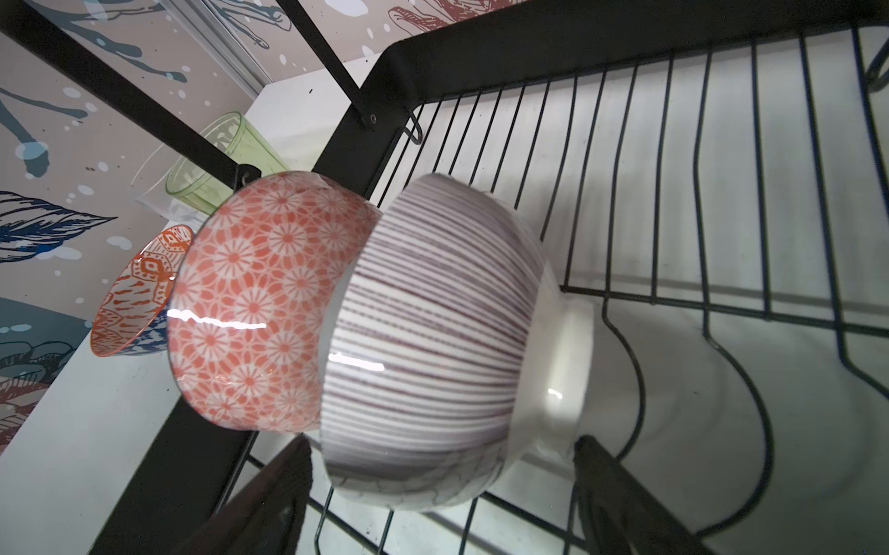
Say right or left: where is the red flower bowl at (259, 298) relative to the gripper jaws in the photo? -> left
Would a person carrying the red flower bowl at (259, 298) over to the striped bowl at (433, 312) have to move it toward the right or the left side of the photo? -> right
